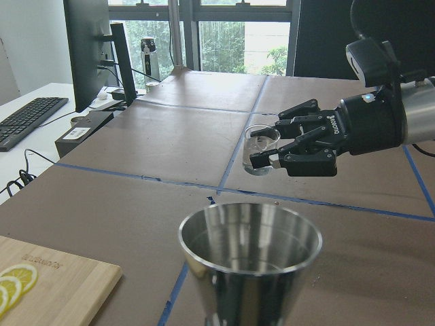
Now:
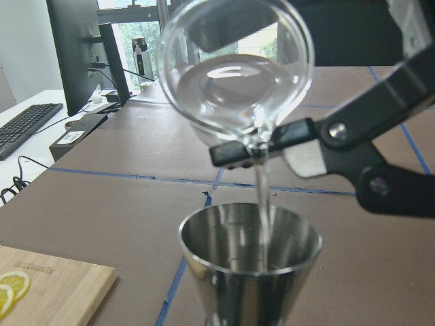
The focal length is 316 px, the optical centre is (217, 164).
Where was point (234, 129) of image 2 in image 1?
moved
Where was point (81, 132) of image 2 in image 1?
[87, 129]
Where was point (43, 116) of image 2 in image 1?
[48, 109]
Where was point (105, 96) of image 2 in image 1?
[111, 93]
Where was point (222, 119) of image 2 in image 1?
moved
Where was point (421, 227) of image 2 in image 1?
[415, 243]
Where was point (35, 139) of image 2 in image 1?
[39, 132]
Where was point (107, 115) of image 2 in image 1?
[112, 113]
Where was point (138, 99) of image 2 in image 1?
[145, 99]
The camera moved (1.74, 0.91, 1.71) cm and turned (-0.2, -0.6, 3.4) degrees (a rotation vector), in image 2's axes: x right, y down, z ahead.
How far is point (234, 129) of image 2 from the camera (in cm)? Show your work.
Same point in image 1: it moved, so can't triangulate
Depth: about 15.1 cm
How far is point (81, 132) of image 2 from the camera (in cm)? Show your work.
Same point in image 1: (87, 129)
Lens distortion: small
Without the rotation = (87, 129) rotated by (0.2, 0.6, -3.4) degrees = (89, 136)
Shift in x = 89 - 81 = 8 px, too small to triangulate
Depth: about 96.3 cm
